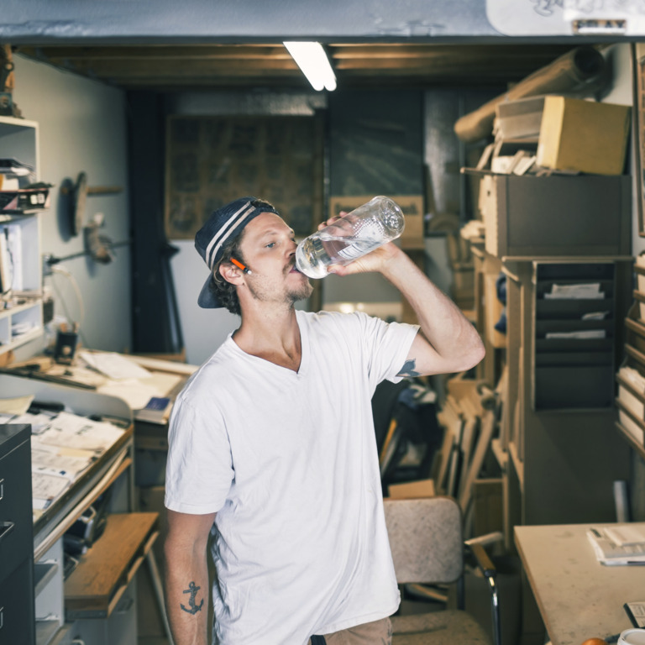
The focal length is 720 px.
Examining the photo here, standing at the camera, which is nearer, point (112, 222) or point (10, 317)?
point (10, 317)

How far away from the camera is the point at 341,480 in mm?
1746

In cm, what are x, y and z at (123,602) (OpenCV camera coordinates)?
(-84, 118, 302)

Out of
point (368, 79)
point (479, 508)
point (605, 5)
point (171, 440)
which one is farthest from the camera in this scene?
point (368, 79)

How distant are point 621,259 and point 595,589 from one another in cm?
142

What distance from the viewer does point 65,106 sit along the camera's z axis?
4676mm

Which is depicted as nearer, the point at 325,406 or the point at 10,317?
the point at 325,406

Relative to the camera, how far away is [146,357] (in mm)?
5090

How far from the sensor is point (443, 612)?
8.19ft

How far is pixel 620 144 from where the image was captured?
299 centimetres

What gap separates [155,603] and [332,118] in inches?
172

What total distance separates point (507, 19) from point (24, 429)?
145 centimetres

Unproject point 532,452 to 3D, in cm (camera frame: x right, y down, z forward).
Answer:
(92, 57, 314)

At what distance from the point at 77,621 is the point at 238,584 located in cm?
140

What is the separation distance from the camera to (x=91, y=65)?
476 centimetres

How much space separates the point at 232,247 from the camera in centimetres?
192

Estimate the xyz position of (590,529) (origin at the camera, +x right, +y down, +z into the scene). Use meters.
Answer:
(0.92, 0.71, 2.46)

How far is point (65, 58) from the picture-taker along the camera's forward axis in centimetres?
441

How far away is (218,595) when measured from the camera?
5.70 ft

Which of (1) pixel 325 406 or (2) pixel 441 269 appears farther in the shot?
(2) pixel 441 269

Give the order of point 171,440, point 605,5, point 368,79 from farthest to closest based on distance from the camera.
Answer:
point 368,79 → point 171,440 → point 605,5

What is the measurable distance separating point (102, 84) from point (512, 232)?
12.4 ft

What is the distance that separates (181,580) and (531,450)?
6.37ft
